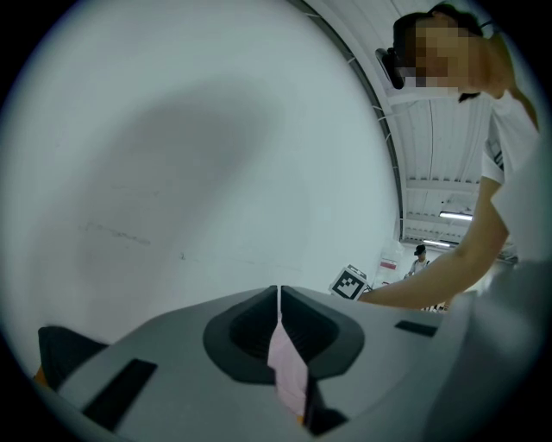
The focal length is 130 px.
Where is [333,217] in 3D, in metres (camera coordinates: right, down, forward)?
(0.228, -0.014, 0.501)

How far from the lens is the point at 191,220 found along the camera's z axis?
0.220 m

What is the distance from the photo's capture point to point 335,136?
18.95 inches

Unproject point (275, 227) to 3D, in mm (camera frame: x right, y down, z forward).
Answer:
(-3, 18, 340)

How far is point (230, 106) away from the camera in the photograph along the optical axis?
0.233 meters

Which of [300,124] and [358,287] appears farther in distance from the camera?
[300,124]

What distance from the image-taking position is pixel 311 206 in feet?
1.372

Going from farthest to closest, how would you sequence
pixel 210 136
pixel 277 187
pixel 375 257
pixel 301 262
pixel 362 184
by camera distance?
pixel 375 257 → pixel 362 184 → pixel 301 262 → pixel 277 187 → pixel 210 136

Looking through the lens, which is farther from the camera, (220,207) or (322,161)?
(322,161)

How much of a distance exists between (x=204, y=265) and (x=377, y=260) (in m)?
1.525

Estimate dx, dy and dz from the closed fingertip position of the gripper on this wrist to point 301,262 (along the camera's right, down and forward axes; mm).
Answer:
(73, 86, 304)

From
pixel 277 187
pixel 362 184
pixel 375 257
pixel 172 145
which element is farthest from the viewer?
pixel 375 257

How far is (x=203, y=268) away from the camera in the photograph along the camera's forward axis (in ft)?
0.787

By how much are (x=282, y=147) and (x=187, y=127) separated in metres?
0.234

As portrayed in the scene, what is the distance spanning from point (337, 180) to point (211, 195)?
47.9 cm

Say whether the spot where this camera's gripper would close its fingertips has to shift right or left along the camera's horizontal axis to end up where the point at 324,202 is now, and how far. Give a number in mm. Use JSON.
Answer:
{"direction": "right", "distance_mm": 167}

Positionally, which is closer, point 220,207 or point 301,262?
point 220,207

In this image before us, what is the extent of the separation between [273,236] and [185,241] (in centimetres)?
20.6

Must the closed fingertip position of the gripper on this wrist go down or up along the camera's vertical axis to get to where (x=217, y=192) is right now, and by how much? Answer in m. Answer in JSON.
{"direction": "up", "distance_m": 0.111}

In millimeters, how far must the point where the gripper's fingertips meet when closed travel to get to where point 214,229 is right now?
198

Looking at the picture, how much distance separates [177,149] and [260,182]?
18.8cm

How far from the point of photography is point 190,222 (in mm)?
220

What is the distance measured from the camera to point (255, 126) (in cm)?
27.6

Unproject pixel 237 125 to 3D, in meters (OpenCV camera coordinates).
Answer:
(-0.089, -0.217, 0.251)

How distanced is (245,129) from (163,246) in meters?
0.300

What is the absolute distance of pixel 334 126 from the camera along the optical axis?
1.548ft

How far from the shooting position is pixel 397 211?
6.232 ft
